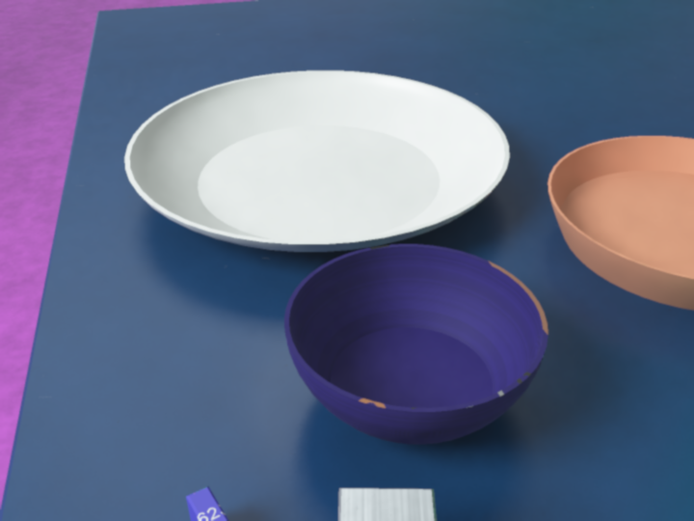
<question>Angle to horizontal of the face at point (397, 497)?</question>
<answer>0°</answer>
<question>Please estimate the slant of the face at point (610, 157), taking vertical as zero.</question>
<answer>24°</answer>
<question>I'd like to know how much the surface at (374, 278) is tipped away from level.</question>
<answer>69°</answer>
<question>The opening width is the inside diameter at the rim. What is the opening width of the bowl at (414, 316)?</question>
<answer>9.6 centimetres</answer>
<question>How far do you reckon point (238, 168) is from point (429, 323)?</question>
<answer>19.0 centimetres</answer>
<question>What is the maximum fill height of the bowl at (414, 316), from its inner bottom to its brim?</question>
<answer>3.3 centimetres</answer>
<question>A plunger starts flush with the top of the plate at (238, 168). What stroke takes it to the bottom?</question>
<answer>2.4 centimetres</answer>
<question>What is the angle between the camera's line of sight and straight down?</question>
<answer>55°</answer>
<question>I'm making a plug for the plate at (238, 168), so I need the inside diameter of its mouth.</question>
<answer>21.7 centimetres</answer>
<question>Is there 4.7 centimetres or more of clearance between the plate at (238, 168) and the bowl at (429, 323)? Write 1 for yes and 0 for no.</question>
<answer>0</answer>
